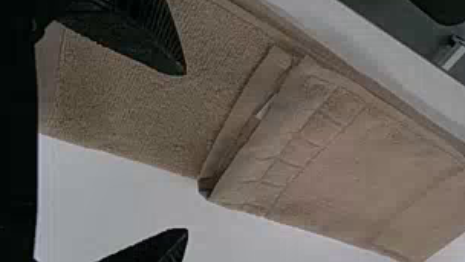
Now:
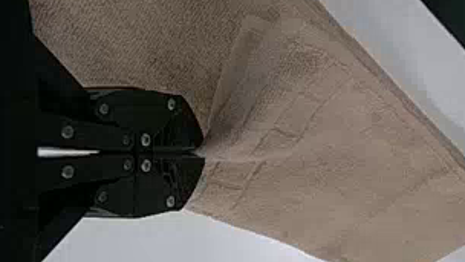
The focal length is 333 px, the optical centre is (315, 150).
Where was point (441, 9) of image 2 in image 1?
out of view
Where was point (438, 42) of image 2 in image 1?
[422, 72]
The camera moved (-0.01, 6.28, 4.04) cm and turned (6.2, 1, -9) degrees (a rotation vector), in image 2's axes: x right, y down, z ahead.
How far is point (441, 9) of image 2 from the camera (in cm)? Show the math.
In image 1: out of view, so can't triangulate
Depth ~ 69.6 cm
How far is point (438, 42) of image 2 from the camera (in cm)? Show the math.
In image 1: (422, 72)
Lens distortion: small
Without the rotation = (422, 72) rotated by (-6.2, -1, 9) degrees = (422, 126)
Shift in y = 126 - 42 = 84 px
Pixels from centre = 126 - 150 = -24 px
Depth = (focal length * move down - pixels from centre * move ahead) / shift = (333 * 6.28 - (-24) * 4.04) / 84 = (2091.24 - (-96.96)) / 84 = 2188.2 / 84 = 26.0 cm
